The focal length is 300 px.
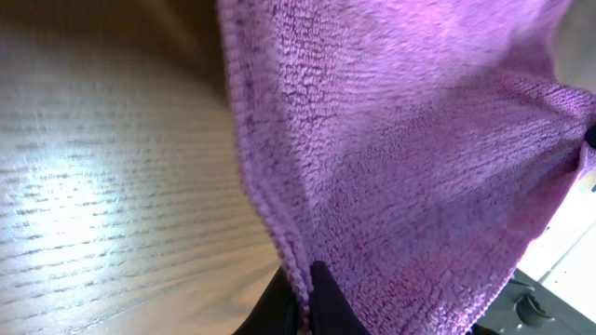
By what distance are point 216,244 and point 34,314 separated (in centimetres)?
7.4

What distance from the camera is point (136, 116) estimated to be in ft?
0.33

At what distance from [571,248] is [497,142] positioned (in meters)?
3.72

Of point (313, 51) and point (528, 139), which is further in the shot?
point (528, 139)

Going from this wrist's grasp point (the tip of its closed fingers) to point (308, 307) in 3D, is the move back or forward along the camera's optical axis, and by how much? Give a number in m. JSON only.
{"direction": "back", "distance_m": 0.026}

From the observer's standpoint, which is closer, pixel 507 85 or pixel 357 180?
pixel 357 180

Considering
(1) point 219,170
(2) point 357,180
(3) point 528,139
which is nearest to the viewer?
(1) point 219,170

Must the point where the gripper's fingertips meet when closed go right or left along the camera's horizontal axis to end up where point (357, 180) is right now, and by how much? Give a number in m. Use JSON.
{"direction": "right", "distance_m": 0.030}

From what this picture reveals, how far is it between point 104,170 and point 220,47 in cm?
5.8

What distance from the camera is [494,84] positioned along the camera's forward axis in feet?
0.69

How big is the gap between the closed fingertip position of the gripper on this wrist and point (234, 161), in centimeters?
6.1

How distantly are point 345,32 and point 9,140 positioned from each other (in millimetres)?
121

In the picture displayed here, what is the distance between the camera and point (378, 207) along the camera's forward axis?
162mm

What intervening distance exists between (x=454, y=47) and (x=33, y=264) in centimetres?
22.6

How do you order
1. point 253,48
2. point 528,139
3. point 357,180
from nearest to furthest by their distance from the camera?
point 253,48 < point 357,180 < point 528,139

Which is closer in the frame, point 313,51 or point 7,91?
point 7,91

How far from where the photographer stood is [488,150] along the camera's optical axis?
0.658ft

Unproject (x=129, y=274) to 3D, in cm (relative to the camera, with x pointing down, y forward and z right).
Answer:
(4.7, 13.3, -7.6)

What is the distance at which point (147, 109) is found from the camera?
0.10 meters

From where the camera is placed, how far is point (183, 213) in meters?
0.13

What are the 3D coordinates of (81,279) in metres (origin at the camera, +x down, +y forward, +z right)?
(0.045, 0.120, -0.088)

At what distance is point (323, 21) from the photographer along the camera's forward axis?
122 millimetres

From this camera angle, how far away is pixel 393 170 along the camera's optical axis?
17.0cm

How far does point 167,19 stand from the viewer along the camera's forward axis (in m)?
0.09

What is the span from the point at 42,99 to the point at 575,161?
0.31 m

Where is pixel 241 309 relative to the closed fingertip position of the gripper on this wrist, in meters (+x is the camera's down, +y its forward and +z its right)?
(0.065, 0.114, -0.040)

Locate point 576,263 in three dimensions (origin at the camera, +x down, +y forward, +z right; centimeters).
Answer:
(91.1, 284.0, 262.0)
